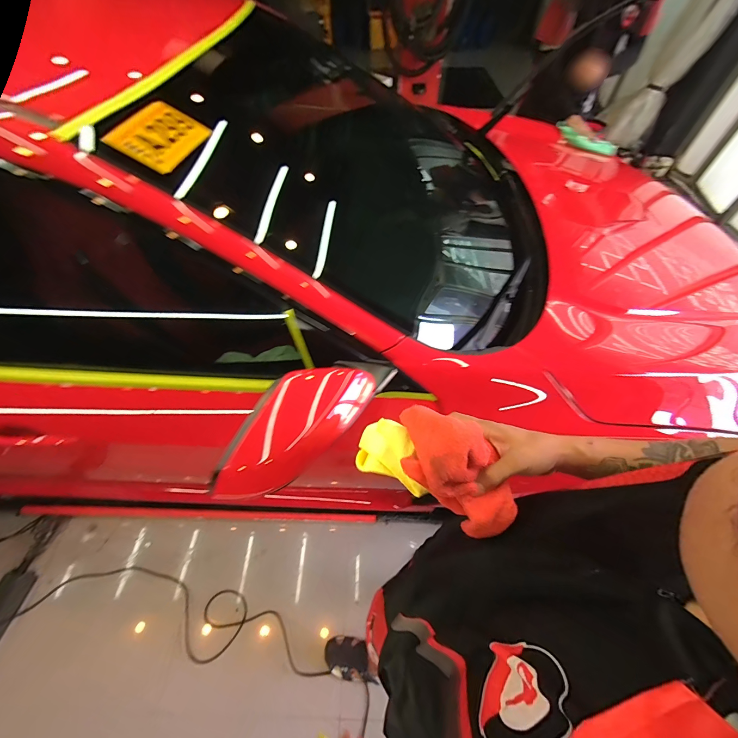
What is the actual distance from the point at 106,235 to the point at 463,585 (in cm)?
103.7

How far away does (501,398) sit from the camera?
0.66 m

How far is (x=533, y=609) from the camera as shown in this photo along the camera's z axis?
23.7 centimetres

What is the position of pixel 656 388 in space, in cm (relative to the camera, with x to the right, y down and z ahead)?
(74.2, 5.1, 81.4)

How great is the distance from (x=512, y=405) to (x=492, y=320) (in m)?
0.25

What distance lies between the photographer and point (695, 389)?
2.562 feet

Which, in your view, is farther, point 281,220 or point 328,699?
point 281,220

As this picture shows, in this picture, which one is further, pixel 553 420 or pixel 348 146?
pixel 348 146

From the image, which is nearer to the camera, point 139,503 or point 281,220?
point 139,503

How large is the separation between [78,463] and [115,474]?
0.10m

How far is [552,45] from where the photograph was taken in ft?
4.62

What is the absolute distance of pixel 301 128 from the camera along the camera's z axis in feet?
3.82

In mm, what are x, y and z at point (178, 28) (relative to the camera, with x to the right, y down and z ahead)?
(-660, -1178, 1090)

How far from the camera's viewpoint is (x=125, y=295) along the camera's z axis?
853 mm

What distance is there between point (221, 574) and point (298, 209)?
1.60 meters

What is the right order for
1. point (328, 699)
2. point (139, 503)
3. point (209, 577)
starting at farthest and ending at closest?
1. point (209, 577)
2. point (139, 503)
3. point (328, 699)

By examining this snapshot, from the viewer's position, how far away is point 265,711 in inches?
39.48

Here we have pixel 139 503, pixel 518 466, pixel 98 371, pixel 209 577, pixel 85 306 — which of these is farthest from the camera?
pixel 209 577

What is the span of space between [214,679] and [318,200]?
1776mm

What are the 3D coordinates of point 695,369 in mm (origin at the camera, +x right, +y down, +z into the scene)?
(910, 1, 879)

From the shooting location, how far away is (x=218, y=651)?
1.07 meters

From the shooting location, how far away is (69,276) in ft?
2.52

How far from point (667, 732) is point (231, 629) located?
1.40 meters
